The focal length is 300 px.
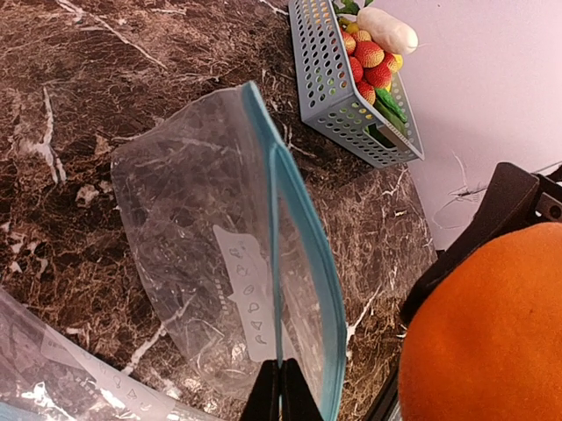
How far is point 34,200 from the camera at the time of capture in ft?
0.450

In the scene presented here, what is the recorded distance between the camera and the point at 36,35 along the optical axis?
14.6cm

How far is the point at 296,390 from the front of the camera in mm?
70

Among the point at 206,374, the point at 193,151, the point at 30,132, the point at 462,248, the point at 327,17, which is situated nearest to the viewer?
the point at 462,248

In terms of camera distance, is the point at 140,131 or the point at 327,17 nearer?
the point at 140,131

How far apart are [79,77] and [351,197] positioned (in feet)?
1.095

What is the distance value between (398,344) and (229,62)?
0.432 m

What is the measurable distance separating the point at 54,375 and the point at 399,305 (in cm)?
43.8

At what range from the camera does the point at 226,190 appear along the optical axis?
229 mm

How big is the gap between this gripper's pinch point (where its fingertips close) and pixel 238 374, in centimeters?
12.8

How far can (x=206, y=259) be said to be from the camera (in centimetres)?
20.8

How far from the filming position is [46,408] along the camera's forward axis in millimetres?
106

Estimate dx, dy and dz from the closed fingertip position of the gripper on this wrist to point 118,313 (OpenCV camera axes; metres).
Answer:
(-0.096, 0.007, 0.066)

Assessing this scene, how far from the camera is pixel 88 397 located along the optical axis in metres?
0.126

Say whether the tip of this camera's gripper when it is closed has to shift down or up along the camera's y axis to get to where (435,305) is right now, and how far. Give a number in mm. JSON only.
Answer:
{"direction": "up", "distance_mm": 34}

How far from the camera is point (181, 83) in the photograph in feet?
0.775

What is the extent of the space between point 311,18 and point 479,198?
54.0 centimetres

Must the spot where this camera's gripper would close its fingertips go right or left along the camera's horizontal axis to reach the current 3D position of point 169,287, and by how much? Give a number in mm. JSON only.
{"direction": "left", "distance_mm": 70}

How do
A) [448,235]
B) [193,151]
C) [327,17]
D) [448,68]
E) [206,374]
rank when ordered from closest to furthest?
[206,374]
[193,151]
[327,17]
[448,68]
[448,235]

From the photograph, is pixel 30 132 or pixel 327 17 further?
pixel 327 17

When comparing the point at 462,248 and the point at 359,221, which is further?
the point at 359,221

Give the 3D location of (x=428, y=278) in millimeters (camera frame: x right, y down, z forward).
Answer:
(39, 17, 69)

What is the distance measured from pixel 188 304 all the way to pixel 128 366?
5.9cm

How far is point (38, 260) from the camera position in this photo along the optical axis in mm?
131

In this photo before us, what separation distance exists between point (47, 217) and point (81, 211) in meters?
0.022

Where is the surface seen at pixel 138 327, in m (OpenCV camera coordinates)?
(-0.083, 0.072, 0.164)

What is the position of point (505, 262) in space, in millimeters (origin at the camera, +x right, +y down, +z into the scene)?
(46, 10, 47)
